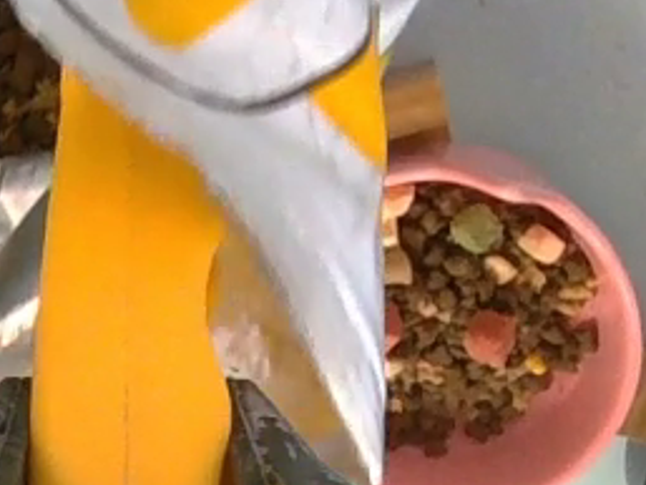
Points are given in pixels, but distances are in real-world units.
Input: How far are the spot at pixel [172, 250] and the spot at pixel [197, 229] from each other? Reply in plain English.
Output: Roughly 0.5 cm.
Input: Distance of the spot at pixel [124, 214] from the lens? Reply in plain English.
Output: Maybe 12.9 cm.
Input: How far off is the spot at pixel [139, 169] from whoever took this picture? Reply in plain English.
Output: It's roughly 13.4 cm from the lens.
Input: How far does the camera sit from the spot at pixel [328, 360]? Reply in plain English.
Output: Close to 14.0 cm.
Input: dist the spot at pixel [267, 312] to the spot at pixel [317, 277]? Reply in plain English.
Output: They're about 0.8 cm apart.
